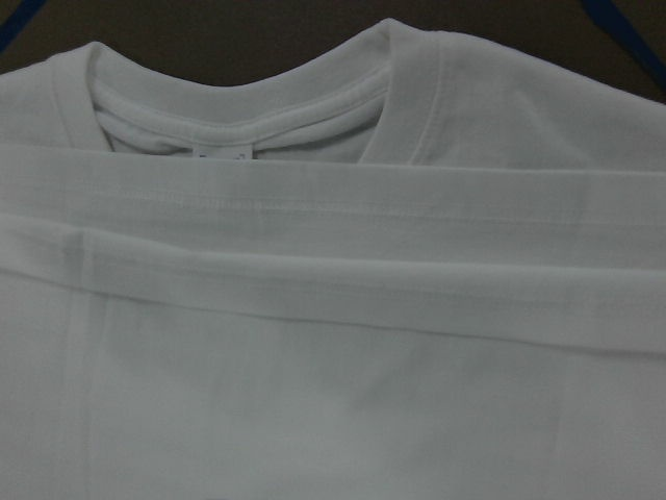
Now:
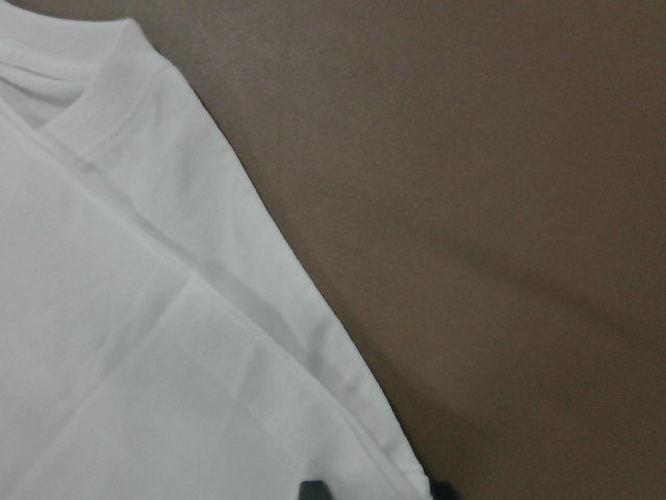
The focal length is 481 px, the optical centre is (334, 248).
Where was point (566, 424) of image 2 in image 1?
out of view
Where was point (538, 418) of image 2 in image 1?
out of view
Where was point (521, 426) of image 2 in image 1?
out of view
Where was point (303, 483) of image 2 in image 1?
out of view
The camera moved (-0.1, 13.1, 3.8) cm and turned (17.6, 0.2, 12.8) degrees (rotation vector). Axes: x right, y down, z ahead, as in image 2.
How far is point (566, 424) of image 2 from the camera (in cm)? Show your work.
In image 1: out of view, so can't triangulate
Depth ≈ 14.5 cm
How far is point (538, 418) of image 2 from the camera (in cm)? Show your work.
In image 1: out of view, so can't triangulate
Depth ≈ 14.7 cm
